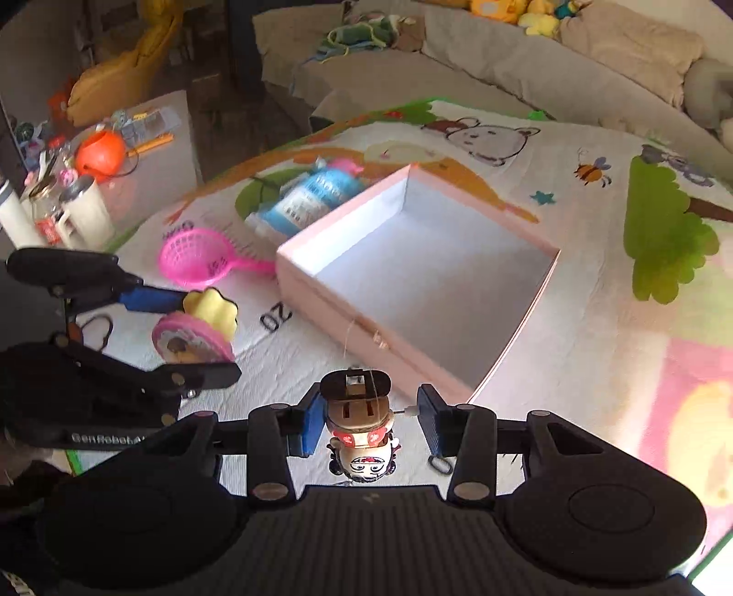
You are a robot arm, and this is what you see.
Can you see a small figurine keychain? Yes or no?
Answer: yes
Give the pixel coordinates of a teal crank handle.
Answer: teal crank handle not found
